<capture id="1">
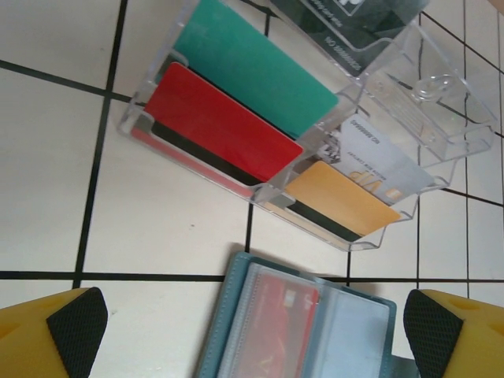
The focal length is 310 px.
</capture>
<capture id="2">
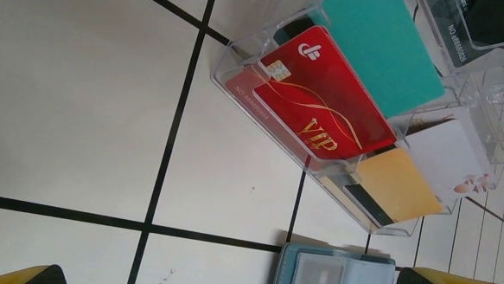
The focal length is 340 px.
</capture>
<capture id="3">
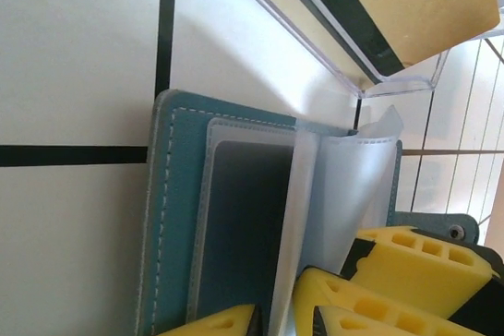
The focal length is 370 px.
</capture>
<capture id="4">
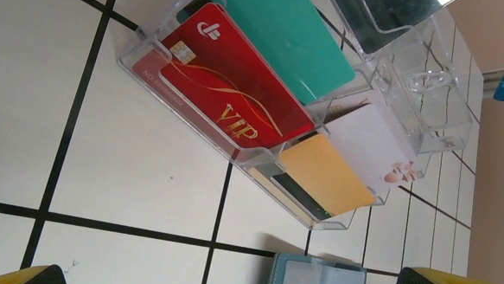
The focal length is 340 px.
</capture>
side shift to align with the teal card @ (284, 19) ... 25 millimeters to the right
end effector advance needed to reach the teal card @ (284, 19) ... 103 millimeters
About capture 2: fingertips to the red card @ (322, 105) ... 115 millimeters
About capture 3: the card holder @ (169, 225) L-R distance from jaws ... 28 millimeters to the left
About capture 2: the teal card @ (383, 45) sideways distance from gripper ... 72 millimeters to the right
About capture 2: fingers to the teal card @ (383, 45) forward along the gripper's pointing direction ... 99 millimeters
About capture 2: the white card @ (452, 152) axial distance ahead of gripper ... 123 millimeters
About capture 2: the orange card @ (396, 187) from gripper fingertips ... 175 millimeters
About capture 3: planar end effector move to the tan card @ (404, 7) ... 36 millimeters to the right and 73 millimeters up
